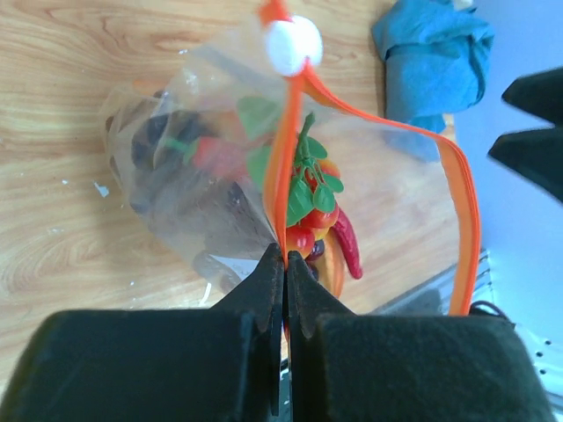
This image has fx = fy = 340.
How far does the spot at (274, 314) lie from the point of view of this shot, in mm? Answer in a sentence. The depth of the spot at (274, 314) is 81 mm.
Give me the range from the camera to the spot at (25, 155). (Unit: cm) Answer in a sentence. The spot at (25, 155) lies at roughly 26 cm from the camera.
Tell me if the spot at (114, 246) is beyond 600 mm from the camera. Nope.
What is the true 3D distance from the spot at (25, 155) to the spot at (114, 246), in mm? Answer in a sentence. The distance from the spot at (25, 155) to the spot at (114, 246) is 98 mm.
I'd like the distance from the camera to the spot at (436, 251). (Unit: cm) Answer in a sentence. Seen from the camera, the spot at (436, 251) lies at a depth of 61 cm.
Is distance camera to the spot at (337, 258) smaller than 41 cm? Yep.
